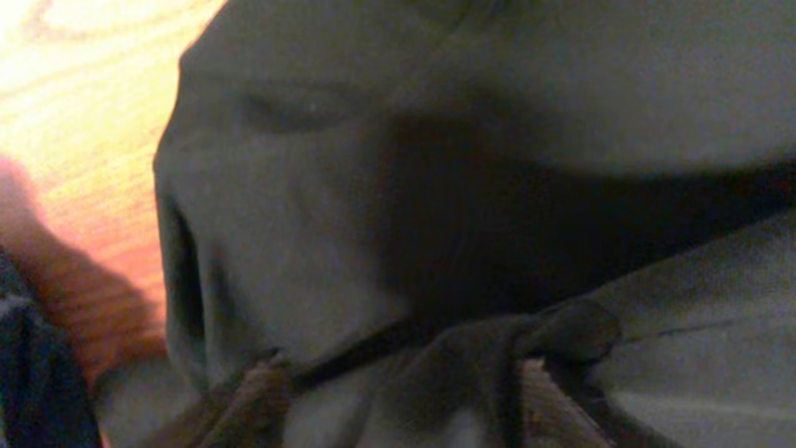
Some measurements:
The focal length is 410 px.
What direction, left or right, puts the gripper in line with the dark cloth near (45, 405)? I'd say left.
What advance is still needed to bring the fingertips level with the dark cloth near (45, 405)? 7.0 cm or so.
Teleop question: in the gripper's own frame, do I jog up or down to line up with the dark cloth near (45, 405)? Move down.
